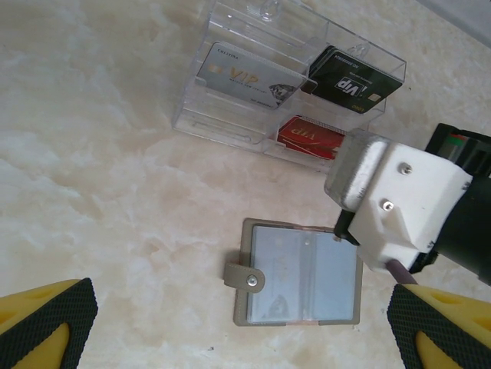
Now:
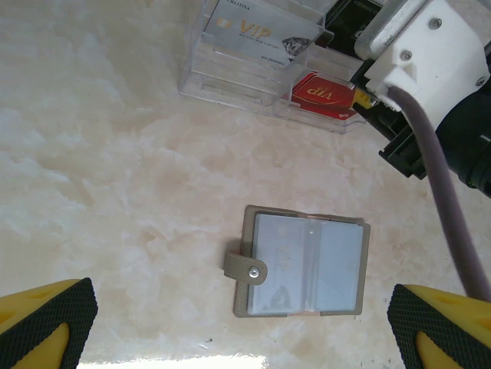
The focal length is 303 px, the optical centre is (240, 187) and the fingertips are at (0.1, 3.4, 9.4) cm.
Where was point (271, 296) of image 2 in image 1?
[270, 305]
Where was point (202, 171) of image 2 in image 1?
[202, 186]
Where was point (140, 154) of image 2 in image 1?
[145, 171]
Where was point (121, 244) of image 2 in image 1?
[127, 254]
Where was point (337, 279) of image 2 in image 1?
[334, 289]
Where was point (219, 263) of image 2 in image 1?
[219, 273]
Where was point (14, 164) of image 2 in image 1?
[31, 182]
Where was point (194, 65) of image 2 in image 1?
[187, 104]
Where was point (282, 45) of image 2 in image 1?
[269, 90]
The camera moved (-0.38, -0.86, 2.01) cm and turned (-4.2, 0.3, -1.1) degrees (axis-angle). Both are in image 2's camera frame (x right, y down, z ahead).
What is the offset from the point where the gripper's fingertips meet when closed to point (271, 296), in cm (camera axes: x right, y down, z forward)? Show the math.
In image 1: (270, 305)
Lens distortion: small
Corrected for the turn = (270, 305) rotated by (4.2, -0.3, 1.1) degrees = (266, 281)
Parallax in y = 281 - 296 = -15 px
Pixels from centre = 281 - 187 = 94 px
Depth = (focal length * move down - pixels from centre * move ahead) / parallax = (303 * (-0.86) - 94 * 2.01) / (-15) = (-260.58 - 188.94) / (-15) = -449.52 / (-15) = 30.0 cm
Right of the camera = (x - centre x) * depth / focal length = (271 - 240) * 30.0 / 303 = 3.1 cm
Down from the camera = (y - centre y) * depth / focal length = (296 - 187) * 30.0 / 303 = 10.8 cm
From the fingertips = (right, down, depth) - fingertips = (3.1, 10.8, 30.0) - (0.1, 3.4, 9.4) = (3.0, 7.4, 20.6) cm
Would closing now pinch that exact spot? no
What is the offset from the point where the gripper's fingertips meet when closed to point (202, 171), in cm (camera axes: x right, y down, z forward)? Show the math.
In image 1: (202, 186)
Lens distortion: small
Corrected for the turn = (202, 186) rotated by (4.2, -0.3, 1.1) degrees = (201, 163)
Parallax in y = 163 - 171 = -8 px, too small to triangulate
Depth ≈ 27.7 cm
Right of the camera = (x - centre x) * depth / focal length = (202 - 240) * 27.7 / 303 = -3.5 cm
Down from the camera = (y - centre y) * depth / focal length = (171 - 187) * 27.7 / 303 = -1.5 cm
From the fingertips = (right, down, depth) - fingertips = (-3.5, -1.5, 27.7) - (0.1, 3.4, 9.4) = (-3.6, -4.9, 18.3) cm
Would closing now pinch that exact spot? no
